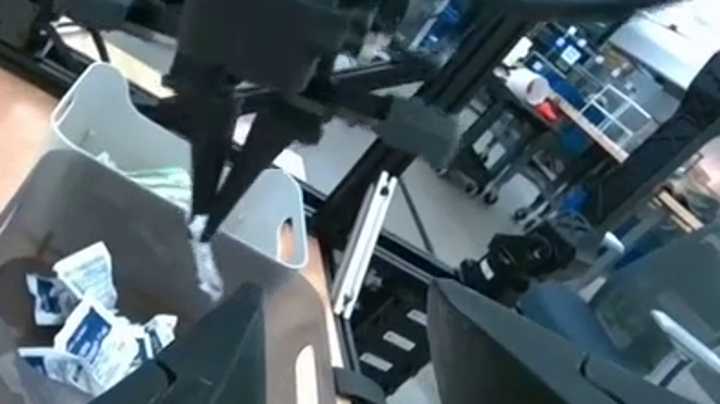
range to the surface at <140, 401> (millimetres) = 62
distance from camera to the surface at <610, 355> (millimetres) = 2182
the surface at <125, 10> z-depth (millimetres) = 237
